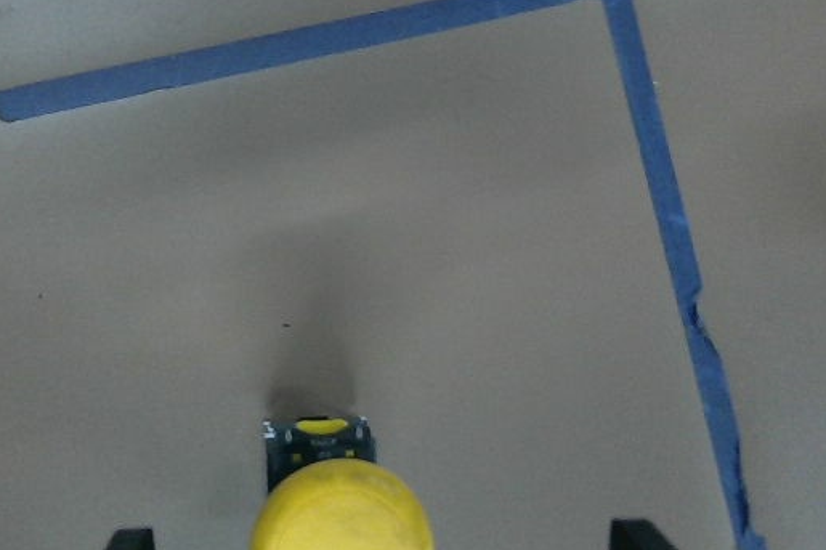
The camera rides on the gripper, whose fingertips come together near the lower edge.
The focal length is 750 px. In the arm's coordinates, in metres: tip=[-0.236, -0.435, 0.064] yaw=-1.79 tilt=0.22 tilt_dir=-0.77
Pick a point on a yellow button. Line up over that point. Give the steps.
Yellow button: at (342, 542)
Where the gripper would land: (377, 542)
Error right in the picture ≈ -0.007 m
Error up in the picture ≈ 0.000 m
Picture right, in the arm's axes = (cos(yaw), sin(yaw)) = (cos(-1.79), sin(-1.79)) = (-0.217, -0.976)
Picture up, in the arm's axes = (-sin(yaw), cos(yaw)) = (0.976, -0.217)
Move = error right × picture right + error up × picture up = -0.007 × (-0.217, -0.976) + 0.000 × (0.976, -0.217) = (0.002, 0.007) m
New position = tip + move = (-0.236, -0.435) + (0.002, 0.007) = (-0.234, -0.428) m
Distance to move = √(0.002² + 0.007²) = 0.007 m
Lined up already (within 0.02 m)? 0.007 < 0.02, so yes
